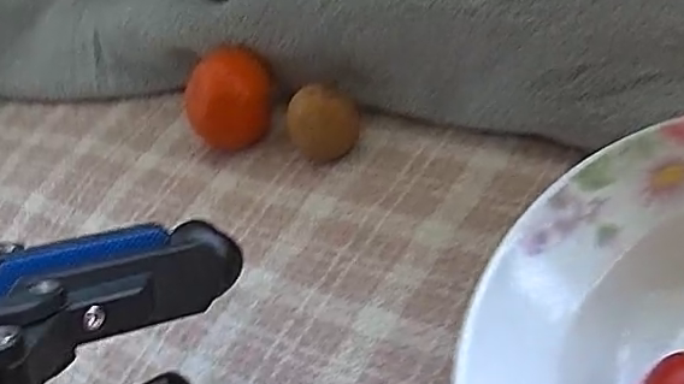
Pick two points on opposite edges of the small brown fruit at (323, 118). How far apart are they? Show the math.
Actual size: about 2.9 cm
Endpoints: (323, 86), (323, 161)
Apparent size = 161 - 86 = 75 px
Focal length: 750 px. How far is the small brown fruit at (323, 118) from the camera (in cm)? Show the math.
Depth = focal length * actual size / apparent size = 750 * 2.9 / 75 = 29.0 cm
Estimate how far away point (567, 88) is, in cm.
23.4
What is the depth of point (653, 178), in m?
0.206
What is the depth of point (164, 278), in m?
0.178
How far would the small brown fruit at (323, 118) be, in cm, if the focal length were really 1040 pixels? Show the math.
Depth = focal length * actual size / apparent size = 1040 * 2.9 / 75 = 40.2 cm
